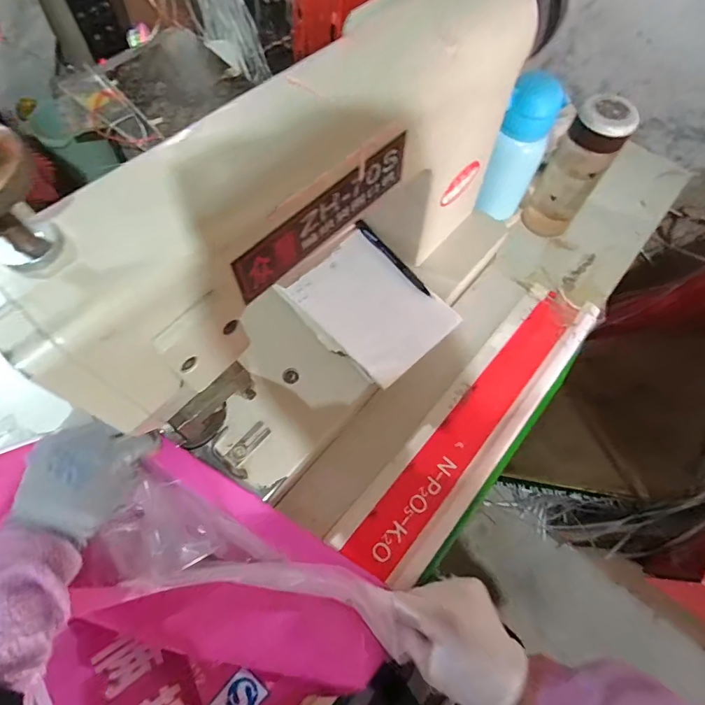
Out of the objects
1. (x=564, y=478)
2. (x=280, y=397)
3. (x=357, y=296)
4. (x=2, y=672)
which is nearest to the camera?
(x=2, y=672)

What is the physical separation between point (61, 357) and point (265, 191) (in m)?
0.134

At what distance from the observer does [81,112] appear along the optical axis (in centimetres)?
114.1

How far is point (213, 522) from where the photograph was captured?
1.208 ft

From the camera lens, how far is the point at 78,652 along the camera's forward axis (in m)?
0.330

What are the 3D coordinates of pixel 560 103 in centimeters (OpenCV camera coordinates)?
(23.9, -28.7, 47.8)

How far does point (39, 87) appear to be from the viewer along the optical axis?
127.2cm

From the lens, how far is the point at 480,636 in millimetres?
323

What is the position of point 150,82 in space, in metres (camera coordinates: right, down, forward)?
(-0.558, -0.742, 1.144)

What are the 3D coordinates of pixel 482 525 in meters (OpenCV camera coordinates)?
(0.322, 0.429, 1.031)

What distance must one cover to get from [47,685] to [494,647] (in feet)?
1.136

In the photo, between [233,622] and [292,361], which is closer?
[233,622]

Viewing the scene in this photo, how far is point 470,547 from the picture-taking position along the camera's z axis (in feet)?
3.310

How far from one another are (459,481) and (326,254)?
0.302m

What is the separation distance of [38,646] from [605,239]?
0.761 m

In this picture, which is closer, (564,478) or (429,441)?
(429,441)

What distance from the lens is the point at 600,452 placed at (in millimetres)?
848

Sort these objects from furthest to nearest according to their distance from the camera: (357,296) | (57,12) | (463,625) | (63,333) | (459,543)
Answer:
(57,12), (459,543), (357,296), (463,625), (63,333)

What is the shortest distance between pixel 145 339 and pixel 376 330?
0.897 ft

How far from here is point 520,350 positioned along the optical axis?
516 millimetres

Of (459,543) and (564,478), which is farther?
(459,543)

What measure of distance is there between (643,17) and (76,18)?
1.407 m

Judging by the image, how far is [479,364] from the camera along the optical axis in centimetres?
50.6
